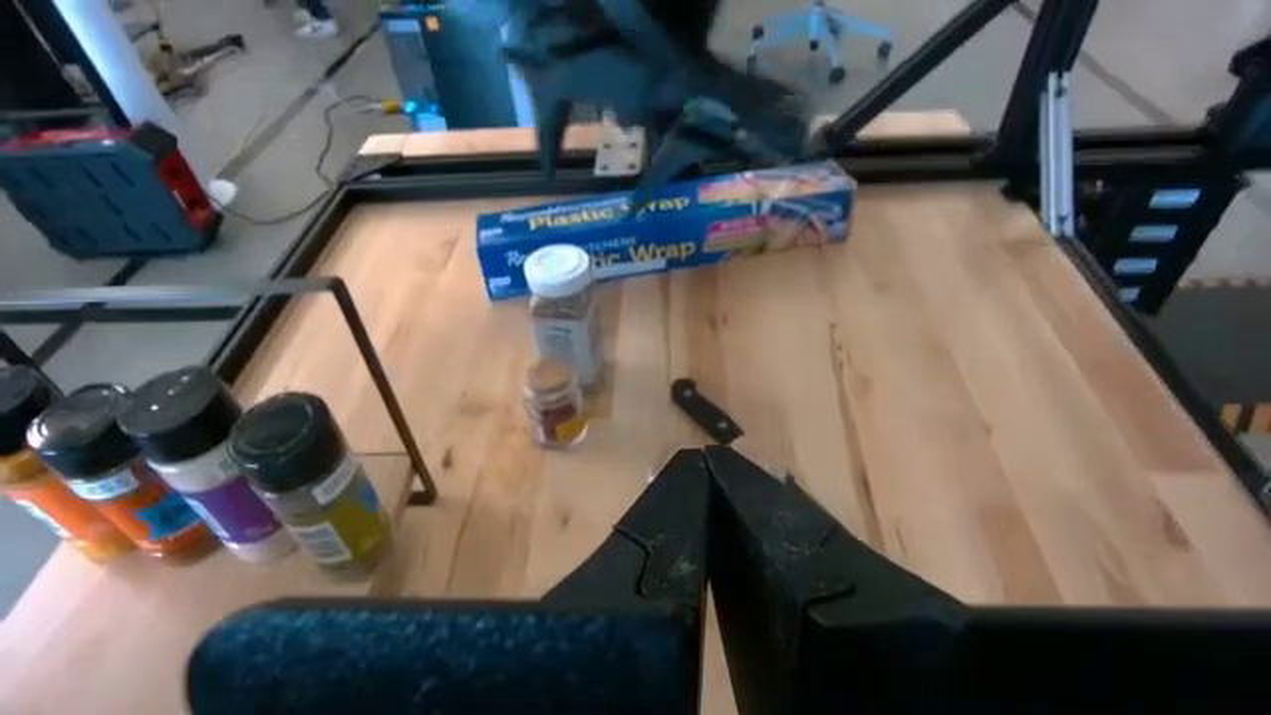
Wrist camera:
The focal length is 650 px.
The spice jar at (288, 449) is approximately 4cm in width.
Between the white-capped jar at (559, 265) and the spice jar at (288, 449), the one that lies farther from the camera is the white-capped jar.
